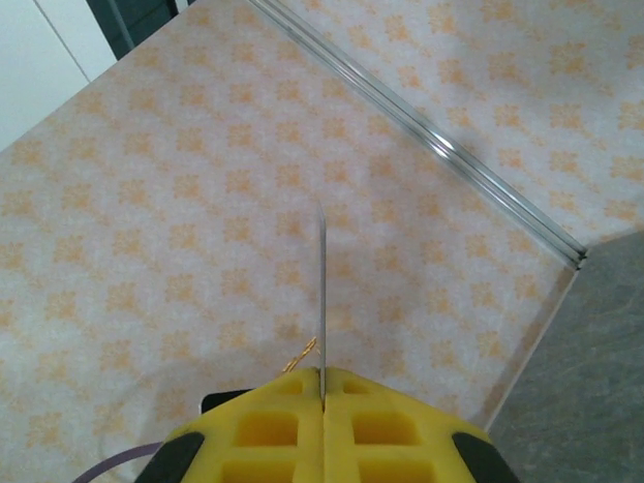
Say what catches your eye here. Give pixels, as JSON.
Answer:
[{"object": "thin blue rectangular card", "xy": [323, 302]}]

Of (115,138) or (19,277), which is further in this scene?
(115,138)

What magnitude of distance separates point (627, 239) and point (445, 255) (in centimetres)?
29.8

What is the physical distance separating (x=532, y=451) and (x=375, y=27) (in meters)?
0.717

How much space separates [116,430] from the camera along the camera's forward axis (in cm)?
62.6

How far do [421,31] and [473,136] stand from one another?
220 millimetres

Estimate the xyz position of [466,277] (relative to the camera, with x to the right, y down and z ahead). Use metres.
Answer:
(0.279, 0.070, 0.775)

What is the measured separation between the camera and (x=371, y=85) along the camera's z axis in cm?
83.0

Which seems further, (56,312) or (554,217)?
(554,217)

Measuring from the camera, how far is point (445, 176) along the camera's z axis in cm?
82.1

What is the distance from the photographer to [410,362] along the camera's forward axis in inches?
28.39

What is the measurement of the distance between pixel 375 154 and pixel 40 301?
64.5 centimetres

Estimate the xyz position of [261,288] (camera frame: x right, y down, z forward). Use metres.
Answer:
(-0.107, 0.082, 0.713)

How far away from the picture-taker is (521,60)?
0.593 m

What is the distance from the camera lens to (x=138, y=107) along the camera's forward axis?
0.766 m

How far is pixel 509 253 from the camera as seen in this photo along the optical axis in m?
0.799

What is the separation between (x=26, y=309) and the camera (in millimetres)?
649

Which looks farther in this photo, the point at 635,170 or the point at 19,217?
the point at 19,217
